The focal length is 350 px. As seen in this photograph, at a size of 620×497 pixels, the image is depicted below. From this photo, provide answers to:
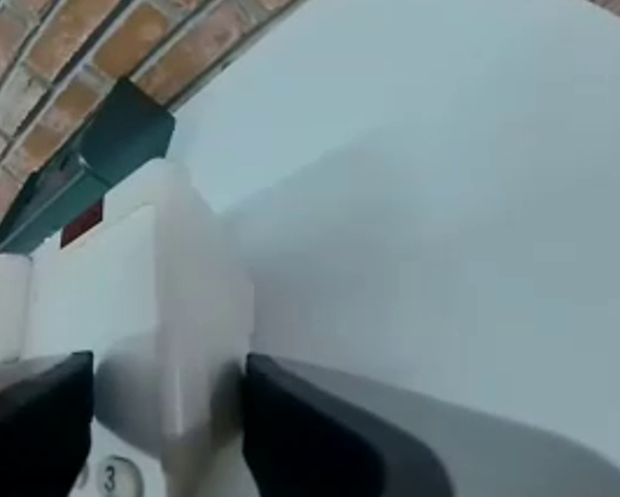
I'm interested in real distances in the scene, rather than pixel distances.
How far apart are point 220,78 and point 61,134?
9.32 inches

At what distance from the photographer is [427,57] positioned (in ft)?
0.654

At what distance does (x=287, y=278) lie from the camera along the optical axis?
0.186 meters

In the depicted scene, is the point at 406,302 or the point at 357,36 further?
the point at 357,36

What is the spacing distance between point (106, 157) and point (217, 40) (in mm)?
187

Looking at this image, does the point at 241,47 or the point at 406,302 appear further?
the point at 241,47

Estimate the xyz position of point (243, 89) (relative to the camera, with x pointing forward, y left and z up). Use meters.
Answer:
(0.304, 0.054, 0.145)

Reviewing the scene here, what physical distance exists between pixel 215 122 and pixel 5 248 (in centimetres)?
29.9

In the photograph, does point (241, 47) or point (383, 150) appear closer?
point (383, 150)

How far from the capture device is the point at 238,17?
0.317m

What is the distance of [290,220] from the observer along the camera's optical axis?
0.203 metres

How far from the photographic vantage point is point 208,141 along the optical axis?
291 mm

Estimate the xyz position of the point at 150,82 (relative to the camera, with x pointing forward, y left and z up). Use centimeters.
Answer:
(34.9, 17.5, 19.2)

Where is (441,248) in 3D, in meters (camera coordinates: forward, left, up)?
(0.153, -0.054, -0.001)

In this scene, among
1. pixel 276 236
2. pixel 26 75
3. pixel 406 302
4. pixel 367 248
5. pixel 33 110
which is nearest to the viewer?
pixel 406 302

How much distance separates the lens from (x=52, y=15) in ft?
0.831

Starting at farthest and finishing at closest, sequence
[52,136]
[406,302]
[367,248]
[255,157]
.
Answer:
[52,136]
[255,157]
[367,248]
[406,302]

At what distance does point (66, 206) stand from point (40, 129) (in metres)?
0.206

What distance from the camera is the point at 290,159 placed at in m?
0.225

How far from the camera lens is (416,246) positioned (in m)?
0.159

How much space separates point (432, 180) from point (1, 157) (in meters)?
0.553

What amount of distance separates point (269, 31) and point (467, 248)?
1.017ft

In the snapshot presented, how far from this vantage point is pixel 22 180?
16.32 inches
